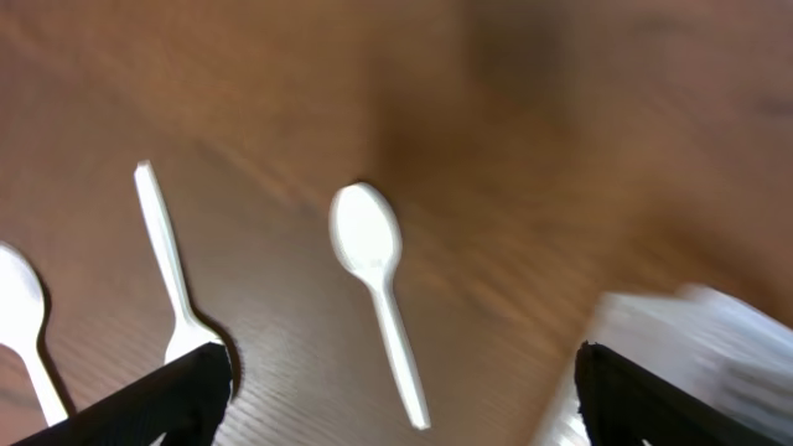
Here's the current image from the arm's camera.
1. Test item: indicate whether the white spoon at (193, 333) is located left or right of the gripper.
(a) right (b) left
b
2. Is the white spoon at (193, 333) beyond where the jaws end up after a 50 mm advance along their pointing direction?
(a) No (b) Yes
b
